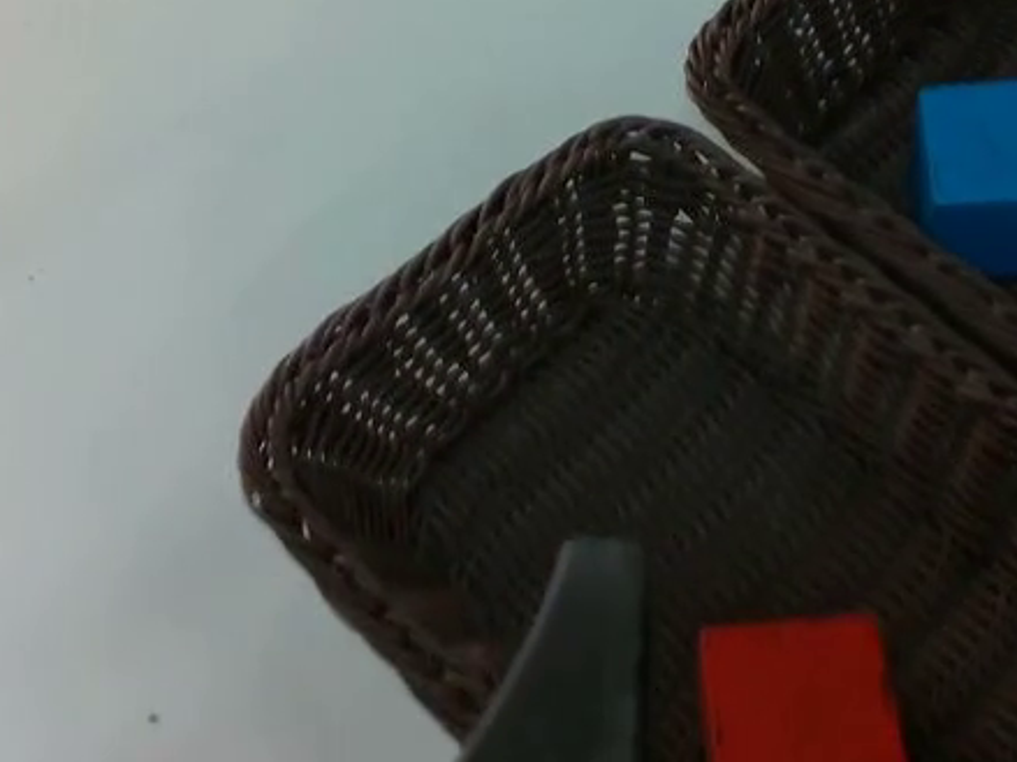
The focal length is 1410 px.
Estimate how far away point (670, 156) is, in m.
0.486
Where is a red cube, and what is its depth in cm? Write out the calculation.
Location: (795, 695)
Edges: (702, 696), (887, 687)
Size in pixels = sqrt((887 - 702)^2 + (696 - 687)^2) = 185 px
Real size: about 5.0 cm
Distance = focal length * real size / size in pixels = 1410 * 5.0 / 185 = 38.1 cm
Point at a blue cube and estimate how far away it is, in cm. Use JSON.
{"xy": [997, 172], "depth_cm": 47.1}
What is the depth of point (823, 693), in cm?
38.5
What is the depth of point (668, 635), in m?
0.445
